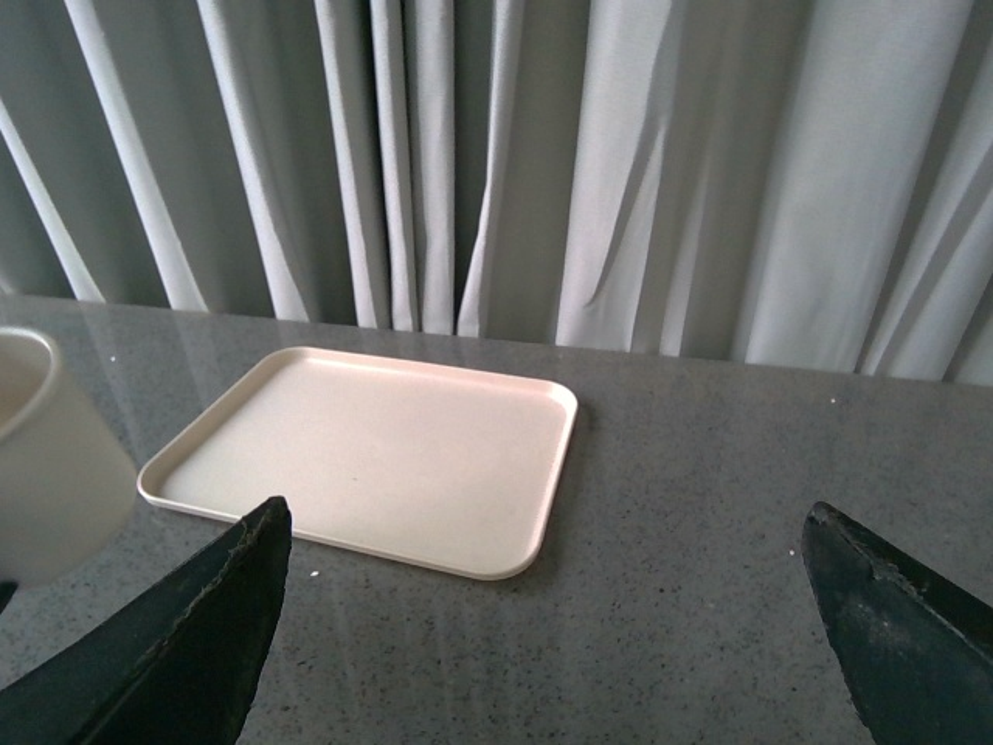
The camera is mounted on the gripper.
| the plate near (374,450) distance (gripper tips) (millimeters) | 412 |
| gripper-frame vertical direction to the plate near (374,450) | down |
